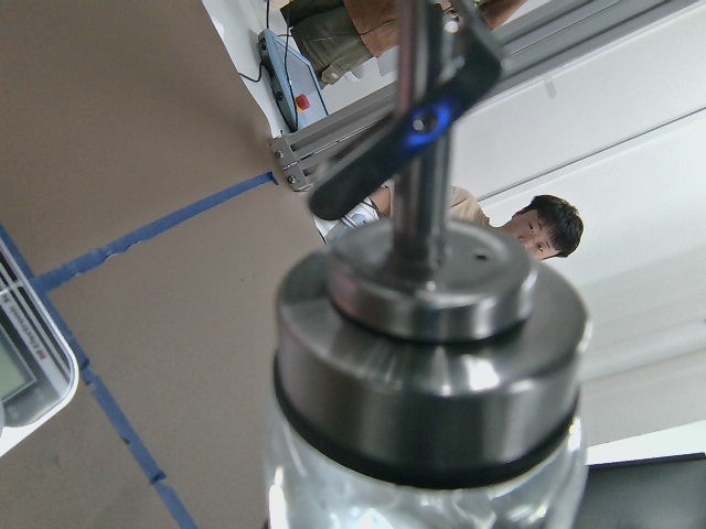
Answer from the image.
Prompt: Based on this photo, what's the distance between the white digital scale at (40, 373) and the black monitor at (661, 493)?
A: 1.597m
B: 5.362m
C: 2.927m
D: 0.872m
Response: D

